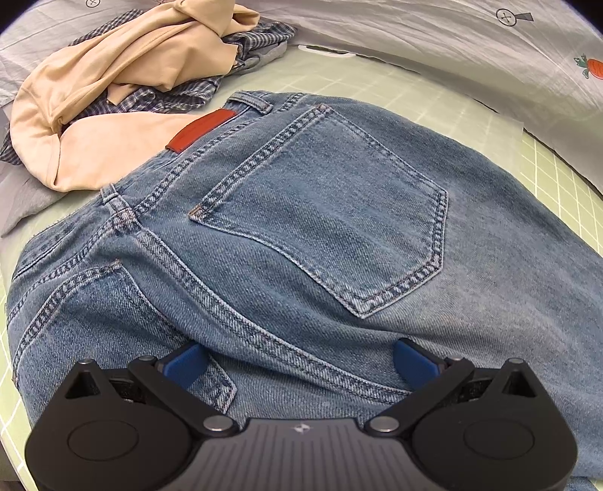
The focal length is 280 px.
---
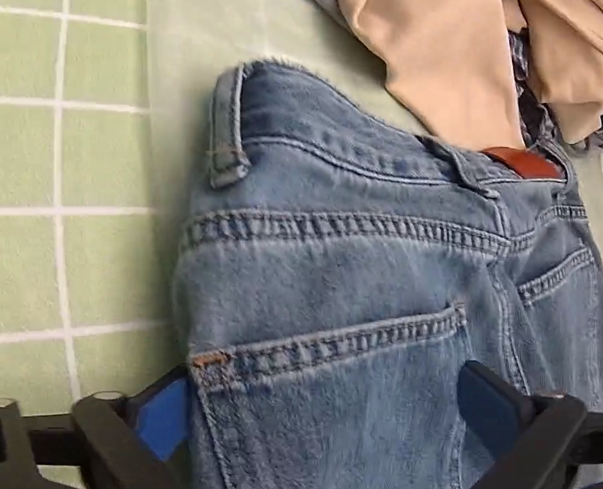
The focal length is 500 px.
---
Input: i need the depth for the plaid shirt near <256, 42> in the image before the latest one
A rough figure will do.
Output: about 29cm
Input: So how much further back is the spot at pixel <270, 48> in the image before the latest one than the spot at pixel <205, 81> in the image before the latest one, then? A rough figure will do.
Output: about 4cm
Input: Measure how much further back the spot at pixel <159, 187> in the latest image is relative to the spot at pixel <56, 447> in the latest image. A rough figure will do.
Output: about 9cm
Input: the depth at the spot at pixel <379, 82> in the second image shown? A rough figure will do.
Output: about 26cm
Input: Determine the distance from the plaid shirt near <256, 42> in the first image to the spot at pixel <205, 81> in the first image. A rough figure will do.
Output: about 10cm
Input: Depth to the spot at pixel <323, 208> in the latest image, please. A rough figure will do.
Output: about 17cm
